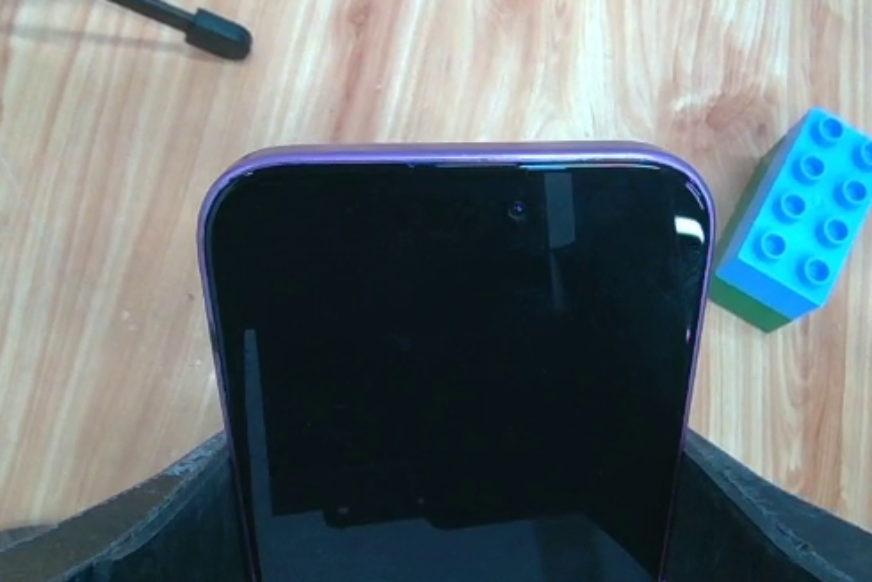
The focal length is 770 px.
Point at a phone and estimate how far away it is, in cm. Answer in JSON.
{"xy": [461, 444], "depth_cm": 11.6}
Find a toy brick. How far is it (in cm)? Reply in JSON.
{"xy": [805, 221], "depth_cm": 24.9}
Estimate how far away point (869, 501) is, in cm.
27.0
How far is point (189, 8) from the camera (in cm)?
28.5
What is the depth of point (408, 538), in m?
0.123
